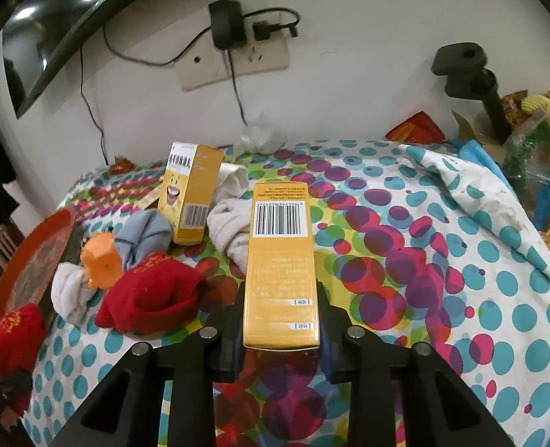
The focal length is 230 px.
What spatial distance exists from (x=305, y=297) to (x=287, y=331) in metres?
0.016

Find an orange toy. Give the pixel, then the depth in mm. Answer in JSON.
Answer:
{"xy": [102, 264], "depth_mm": 155}

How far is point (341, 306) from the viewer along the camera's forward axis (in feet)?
0.451

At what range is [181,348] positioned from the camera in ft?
0.223

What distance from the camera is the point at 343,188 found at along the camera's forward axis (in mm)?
228

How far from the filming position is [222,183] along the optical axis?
218 mm

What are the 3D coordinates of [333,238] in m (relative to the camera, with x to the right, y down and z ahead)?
(0.048, 0.012, 0.182)

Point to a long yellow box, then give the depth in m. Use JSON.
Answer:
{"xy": [279, 268], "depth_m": 0.095}

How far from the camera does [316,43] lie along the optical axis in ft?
0.745

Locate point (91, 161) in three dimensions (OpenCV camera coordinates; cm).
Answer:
(-48.0, -16.6, 44.4)

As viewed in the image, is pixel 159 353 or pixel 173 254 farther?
pixel 173 254

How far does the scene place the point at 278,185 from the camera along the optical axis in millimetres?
121

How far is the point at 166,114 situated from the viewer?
33.7 cm

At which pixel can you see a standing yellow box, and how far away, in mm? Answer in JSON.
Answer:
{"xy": [190, 199], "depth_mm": 182}

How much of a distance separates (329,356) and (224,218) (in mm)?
132

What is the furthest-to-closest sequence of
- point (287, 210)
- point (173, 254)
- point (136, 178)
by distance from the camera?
1. point (136, 178)
2. point (173, 254)
3. point (287, 210)

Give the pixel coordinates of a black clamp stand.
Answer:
[468,78]

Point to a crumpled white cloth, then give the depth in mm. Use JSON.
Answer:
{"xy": [231, 227], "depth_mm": 168}

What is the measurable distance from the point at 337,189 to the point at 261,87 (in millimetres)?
189

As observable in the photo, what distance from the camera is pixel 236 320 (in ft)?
0.279

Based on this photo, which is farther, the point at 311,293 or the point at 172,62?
the point at 172,62

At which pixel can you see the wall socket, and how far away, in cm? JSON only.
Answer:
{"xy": [236, 63], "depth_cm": 25.9}

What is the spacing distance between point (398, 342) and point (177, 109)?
0.417 metres
